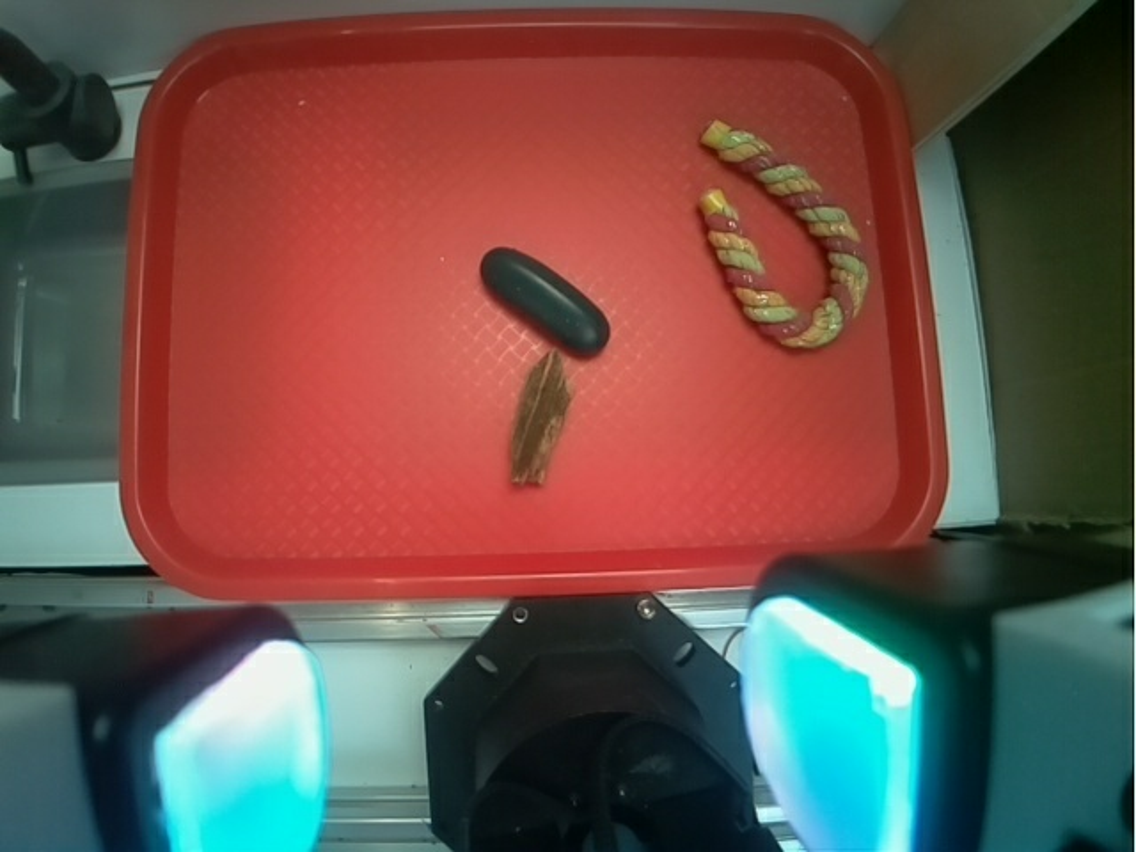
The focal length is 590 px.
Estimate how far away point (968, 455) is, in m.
0.307
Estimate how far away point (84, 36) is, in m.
0.284
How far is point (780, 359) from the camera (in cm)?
30.3
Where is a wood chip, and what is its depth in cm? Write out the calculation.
Position in the image: (542, 416)
Edges: (523, 486), (557, 351)
Size in pixels = √((557 - 523)² + (486 - 351)²) = 139 px
Real size ≈ 6.8 cm
Distance = focal length · real size / size in pixels = 590 · 6.8 / 139 = 28.9 cm
